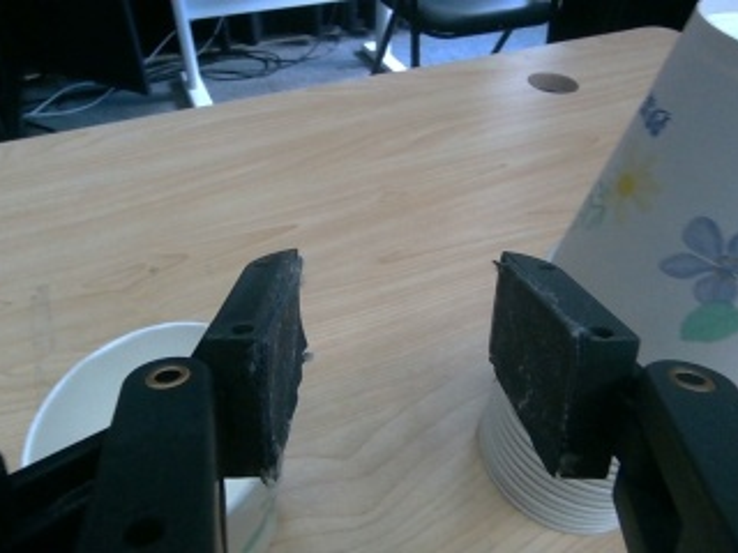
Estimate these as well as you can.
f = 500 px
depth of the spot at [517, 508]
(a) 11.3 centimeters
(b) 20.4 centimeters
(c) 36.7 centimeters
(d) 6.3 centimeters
(b) 20.4 centimeters
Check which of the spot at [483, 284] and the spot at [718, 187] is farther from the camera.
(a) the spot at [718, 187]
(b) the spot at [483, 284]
(b) the spot at [483, 284]
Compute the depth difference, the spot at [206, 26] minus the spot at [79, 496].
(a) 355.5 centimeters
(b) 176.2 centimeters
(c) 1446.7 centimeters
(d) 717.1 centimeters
(b) 176.2 centimeters
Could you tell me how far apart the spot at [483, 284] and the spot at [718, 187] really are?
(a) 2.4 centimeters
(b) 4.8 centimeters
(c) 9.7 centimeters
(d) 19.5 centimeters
(d) 19.5 centimeters
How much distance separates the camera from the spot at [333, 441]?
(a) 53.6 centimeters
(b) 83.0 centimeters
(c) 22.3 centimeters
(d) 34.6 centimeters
(c) 22.3 centimeters
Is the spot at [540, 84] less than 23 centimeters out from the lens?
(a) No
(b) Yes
(a) No
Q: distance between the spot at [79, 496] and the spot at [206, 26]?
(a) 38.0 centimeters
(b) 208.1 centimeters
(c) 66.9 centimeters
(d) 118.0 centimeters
(b) 208.1 centimeters
